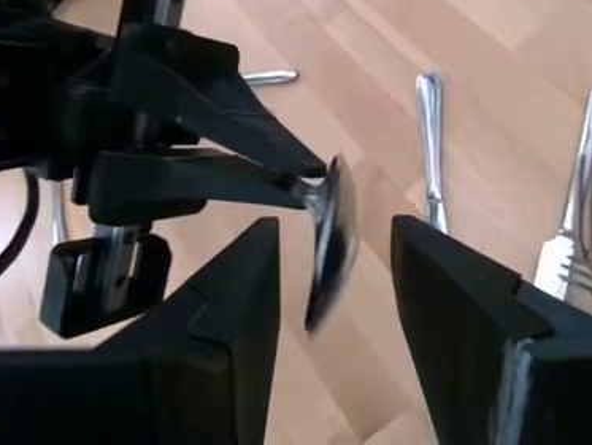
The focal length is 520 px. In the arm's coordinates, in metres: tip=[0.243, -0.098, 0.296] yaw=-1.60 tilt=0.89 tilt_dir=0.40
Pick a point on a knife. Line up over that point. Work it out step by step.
Knife: at (559, 247)
Going straight down, the gripper lands at: (500, 345)
Error right in the picture ≈ 0.048 m
Error up in the picture ≈ 0.061 m
Picture right, in the arm's axes = (cos(yaw), sin(yaw)) = (cos(-1.60), sin(-1.60)) = (-0.029, -1.000)
Picture up, in the arm's axes = (-sin(yaw), cos(yaw)) = (1.000, -0.029)
Move = error right × picture right + error up × picture up = 0.048 × (-0.029, -1.000) + 0.061 × (1.000, -0.029) = (0.060, -0.050) m
Target = tip + move = (0.243, -0.098) + (0.060, -0.050) = (0.303, -0.148) m
Length of the move = √(0.060² + (-0.050)²) = 0.078 m
Already lined up (within 0.02 m)? 0.078 ≥ 0.02, so no
